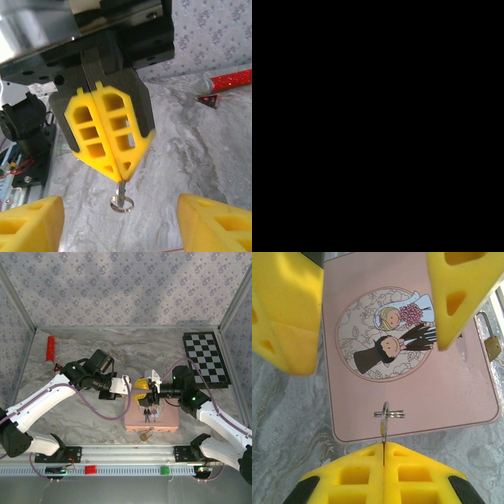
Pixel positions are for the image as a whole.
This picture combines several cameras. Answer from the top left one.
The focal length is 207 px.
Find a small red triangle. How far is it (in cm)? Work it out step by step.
Position in the image: (210, 99)
Edge pixels: (197, 97), (217, 101)
Size in the image = √((217 - 197)² + (101 - 97)²) = 20 px
Actual size ≈ 5.3 cm
Distance = focal length × actual size / size in the image = 207 × 5.3 / 20 = 54.9 cm
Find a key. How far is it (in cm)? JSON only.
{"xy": [119, 189], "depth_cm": 12.3}
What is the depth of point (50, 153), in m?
0.477
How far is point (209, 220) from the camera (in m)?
0.067
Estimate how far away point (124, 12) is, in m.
0.104
